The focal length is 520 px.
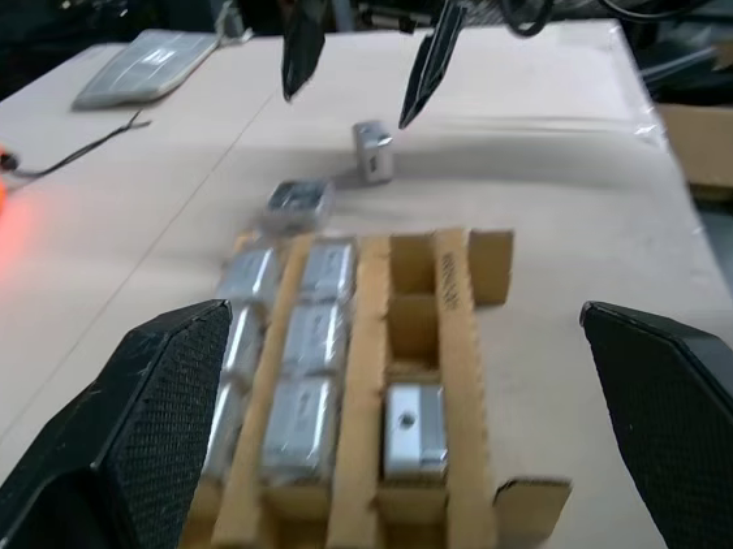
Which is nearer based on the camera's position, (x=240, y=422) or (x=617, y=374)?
(x=617, y=374)

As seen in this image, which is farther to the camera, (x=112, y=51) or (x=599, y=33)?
(x=112, y=51)

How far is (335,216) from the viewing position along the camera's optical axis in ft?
1.300

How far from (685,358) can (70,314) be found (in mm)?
369

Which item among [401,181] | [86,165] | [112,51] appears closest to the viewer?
[401,181]

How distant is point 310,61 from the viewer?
0.328 m

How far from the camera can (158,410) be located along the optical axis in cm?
6.8

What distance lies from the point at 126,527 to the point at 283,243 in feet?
0.837

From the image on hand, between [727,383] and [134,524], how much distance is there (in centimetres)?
7.8

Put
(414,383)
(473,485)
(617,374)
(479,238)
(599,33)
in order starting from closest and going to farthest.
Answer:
(617,374) < (473,485) < (414,383) < (479,238) < (599,33)

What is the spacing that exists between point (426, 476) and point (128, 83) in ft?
1.988

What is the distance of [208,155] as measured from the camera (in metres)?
0.498

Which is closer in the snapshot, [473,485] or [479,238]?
[473,485]

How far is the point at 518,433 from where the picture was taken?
24.5cm

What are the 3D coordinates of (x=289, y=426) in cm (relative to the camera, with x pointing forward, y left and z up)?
(20.7, 3.1, -6.2)

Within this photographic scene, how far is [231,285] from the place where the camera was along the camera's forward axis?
27.9cm

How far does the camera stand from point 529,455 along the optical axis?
0.236 m

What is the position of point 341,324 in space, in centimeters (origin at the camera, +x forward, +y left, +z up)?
(25.0, 1.2, -2.5)

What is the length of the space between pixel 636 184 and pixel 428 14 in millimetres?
201

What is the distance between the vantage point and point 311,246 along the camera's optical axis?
0.967 feet

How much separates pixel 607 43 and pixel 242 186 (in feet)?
1.479

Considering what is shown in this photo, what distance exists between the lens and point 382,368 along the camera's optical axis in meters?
0.235

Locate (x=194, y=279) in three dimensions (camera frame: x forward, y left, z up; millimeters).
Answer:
(359, 121, -3)
